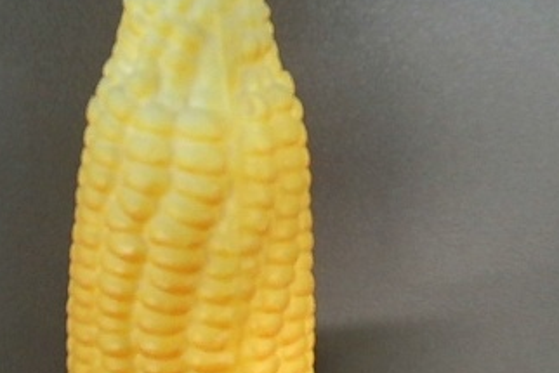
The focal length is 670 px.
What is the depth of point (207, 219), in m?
0.098
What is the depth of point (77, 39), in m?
0.127
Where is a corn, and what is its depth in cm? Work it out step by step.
Pixel: (190, 274)
Endpoints: (73, 238), (311, 238)
Apparent span = 311 − 73 = 238 px
Physical span ≈ 3.9 cm
Distance from the camera = focal length × physical span ÷ apparent span = 670 × 3.9 ÷ 238 = 11.0 cm
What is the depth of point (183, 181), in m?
0.097
